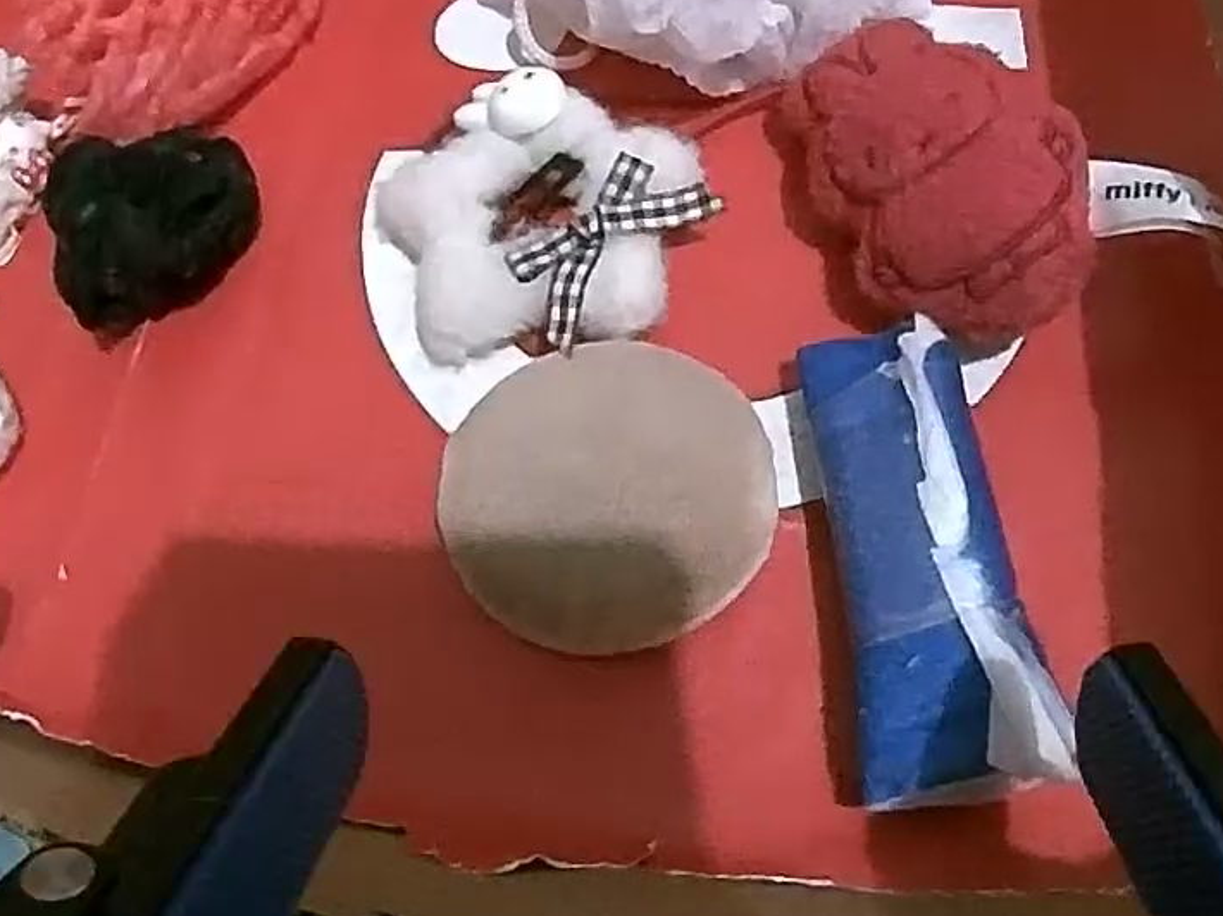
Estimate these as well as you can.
Q1. If arms enter from the left and right edges of the photo and the nearer arm always does the grasp, should the right arm take the red plush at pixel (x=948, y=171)?
A1. Yes

Q2. Which way should the gripper drift, left or right, to bump into the red plush?
A2. Right

